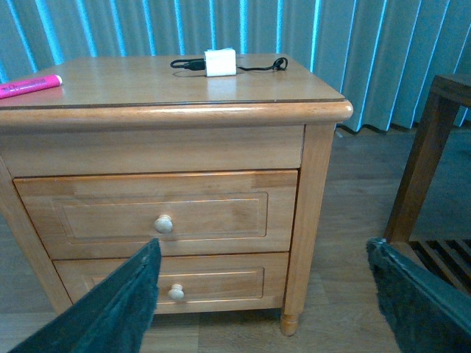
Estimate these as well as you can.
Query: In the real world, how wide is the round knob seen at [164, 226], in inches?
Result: 1.0 inches
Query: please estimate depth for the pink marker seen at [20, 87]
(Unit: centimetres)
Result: 37.3 centimetres
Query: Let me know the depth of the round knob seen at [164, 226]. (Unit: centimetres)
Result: 39.8 centimetres
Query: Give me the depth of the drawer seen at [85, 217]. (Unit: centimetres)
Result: 41.0 centimetres
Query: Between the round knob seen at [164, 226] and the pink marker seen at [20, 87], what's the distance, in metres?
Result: 0.257 metres
